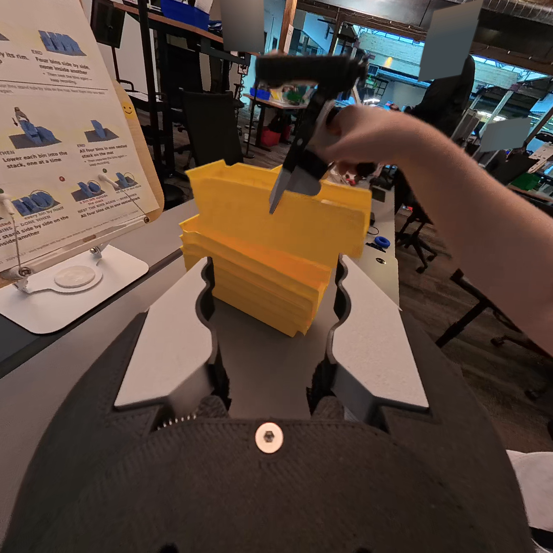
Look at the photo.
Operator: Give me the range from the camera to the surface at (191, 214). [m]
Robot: Close to 0.752 m.
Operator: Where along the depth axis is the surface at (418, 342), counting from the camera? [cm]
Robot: Somewhere near 7.7 cm.
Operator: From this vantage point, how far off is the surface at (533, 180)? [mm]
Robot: The surface at (533, 180) sits about 3123 mm away.
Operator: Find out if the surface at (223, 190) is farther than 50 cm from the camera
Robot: no
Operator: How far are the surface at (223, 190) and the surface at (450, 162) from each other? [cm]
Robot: It's about 28.4 cm.
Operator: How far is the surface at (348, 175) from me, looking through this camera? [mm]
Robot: Estimated at 1593 mm.
